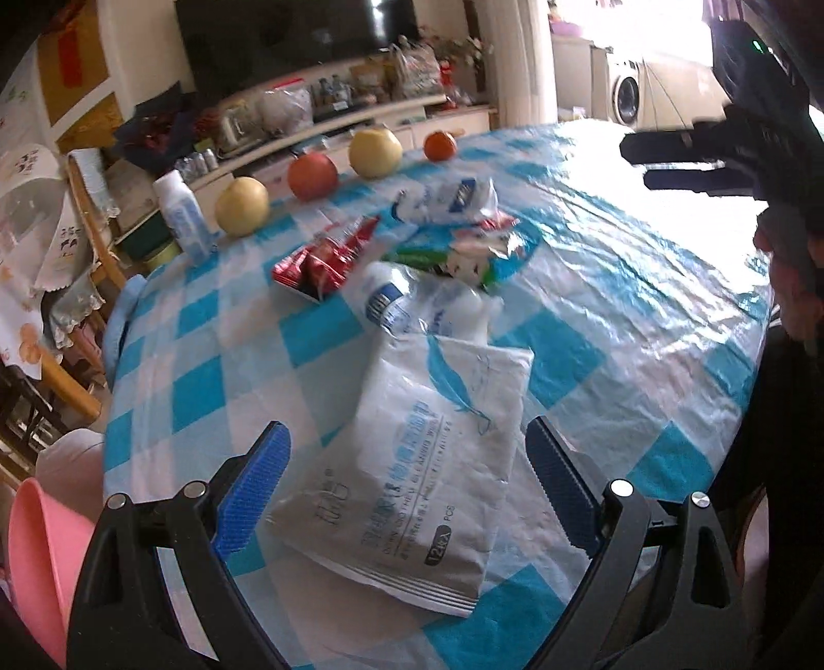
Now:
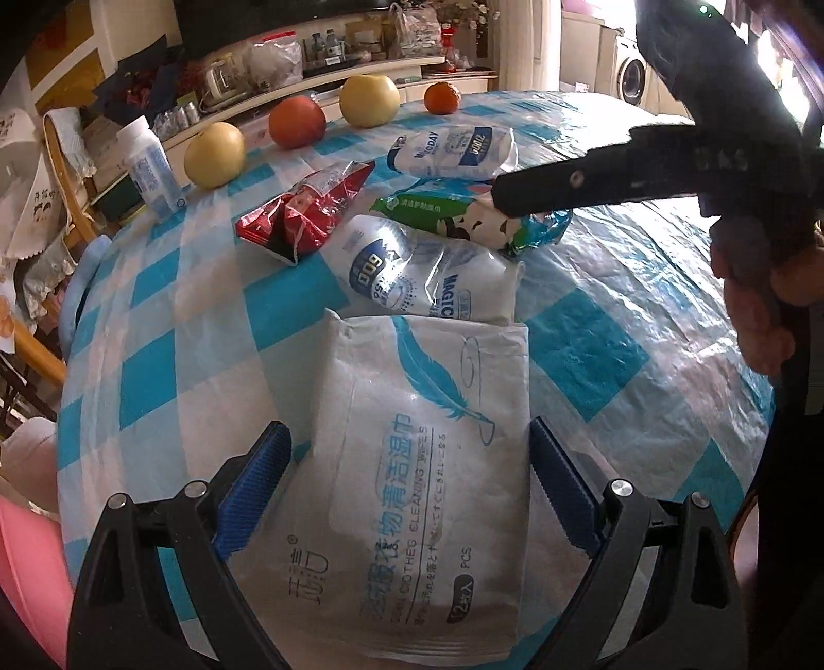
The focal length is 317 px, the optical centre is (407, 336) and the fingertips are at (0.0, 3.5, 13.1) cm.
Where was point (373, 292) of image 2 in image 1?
[381, 323]
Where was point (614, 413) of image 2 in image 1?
[572, 402]
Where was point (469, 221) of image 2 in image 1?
[451, 266]
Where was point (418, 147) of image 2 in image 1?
[416, 199]
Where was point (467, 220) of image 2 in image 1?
[450, 265]
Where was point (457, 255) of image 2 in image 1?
[448, 292]
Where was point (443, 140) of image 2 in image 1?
[435, 192]
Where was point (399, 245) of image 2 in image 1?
[404, 285]
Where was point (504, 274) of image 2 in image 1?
[481, 305]
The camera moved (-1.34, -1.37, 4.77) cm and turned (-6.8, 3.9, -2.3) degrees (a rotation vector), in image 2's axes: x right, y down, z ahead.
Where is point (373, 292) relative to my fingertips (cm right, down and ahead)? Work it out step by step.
In image 1: (381, 323)
Lens distortion: too large to triangulate
Depth ≈ 14.2 cm
Right of the camera = (x - centre x) × depth / focal length = (373 - 407) × 14.2 / 317 = -1.5 cm
Down from the camera = (y - centre y) × depth / focal length = (292 - 336) × 14.2 / 317 = -2.0 cm
Offset = (right, down, depth) - fingertips = (-1.5, -2.0, 14.2) - (0.0, 3.5, 13.1) = (-1.5, -5.5, 1.1) cm
Between the fingers? no
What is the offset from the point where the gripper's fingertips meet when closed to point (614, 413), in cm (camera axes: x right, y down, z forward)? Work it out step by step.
In image 1: (572, 402)
Lens distortion: too large to triangulate
Depth ≈ 11.6 cm
Right of the camera ≈ 9.2 cm
Down from the camera ≈ 3.4 cm
Offset = (right, down, depth) - fingertips = (9.2, 3.4, 11.6) - (0.0, 3.5, 13.1) = (9.2, -0.1, -1.5) cm
Between the fingers? no
